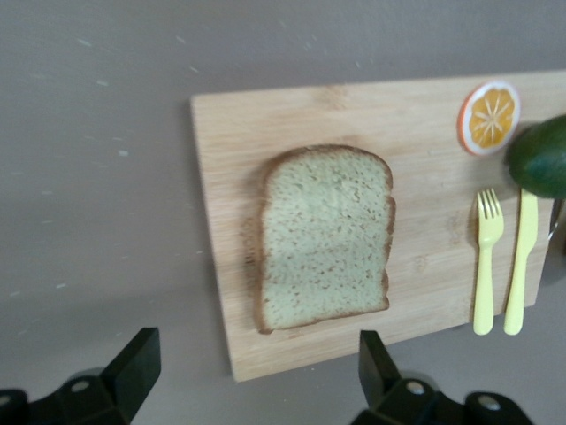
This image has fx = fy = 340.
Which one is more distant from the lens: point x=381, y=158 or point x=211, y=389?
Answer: point x=211, y=389
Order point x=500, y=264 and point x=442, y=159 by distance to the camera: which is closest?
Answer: point x=442, y=159
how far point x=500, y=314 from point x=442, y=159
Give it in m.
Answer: 0.212 m
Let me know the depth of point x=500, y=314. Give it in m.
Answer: 0.375 m
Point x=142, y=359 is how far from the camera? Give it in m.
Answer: 0.133 m
